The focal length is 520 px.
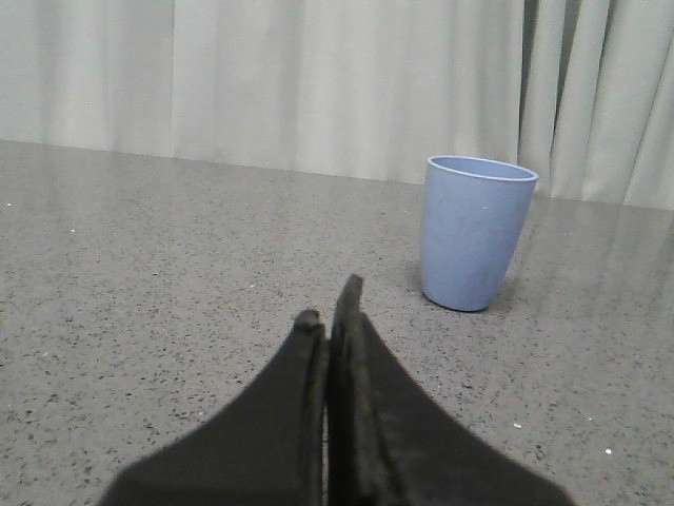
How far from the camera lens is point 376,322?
0.359 meters

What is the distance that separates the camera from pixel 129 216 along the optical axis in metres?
0.514

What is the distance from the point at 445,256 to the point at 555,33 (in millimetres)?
515

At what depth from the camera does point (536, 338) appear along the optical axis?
364 millimetres

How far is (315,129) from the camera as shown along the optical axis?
77.3cm

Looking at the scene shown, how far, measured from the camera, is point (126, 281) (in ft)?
1.239

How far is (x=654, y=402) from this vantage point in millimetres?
303

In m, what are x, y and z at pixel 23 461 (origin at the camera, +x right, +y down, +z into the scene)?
(-0.129, 0.095, 0.213)

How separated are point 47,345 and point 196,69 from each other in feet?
1.752

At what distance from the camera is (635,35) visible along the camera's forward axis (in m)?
0.742

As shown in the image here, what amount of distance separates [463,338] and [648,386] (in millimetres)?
112

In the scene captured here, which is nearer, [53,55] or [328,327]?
[328,327]

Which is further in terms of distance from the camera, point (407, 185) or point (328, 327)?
point (407, 185)

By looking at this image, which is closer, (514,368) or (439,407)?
(439,407)

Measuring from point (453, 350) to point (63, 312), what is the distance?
0.817ft

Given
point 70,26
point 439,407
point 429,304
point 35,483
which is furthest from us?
point 70,26

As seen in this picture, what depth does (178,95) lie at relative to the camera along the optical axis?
2.461ft

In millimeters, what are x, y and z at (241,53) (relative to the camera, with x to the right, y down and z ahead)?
(-136, -249, 732)

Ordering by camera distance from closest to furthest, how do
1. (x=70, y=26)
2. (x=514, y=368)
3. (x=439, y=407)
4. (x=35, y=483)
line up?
(x=439, y=407) < (x=35, y=483) < (x=514, y=368) < (x=70, y=26)

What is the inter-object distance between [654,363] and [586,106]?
53.1 cm

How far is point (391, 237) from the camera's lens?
1.783 ft

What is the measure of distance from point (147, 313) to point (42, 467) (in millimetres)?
134

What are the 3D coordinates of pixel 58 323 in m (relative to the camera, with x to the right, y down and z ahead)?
(-0.169, 0.057, 0.316)
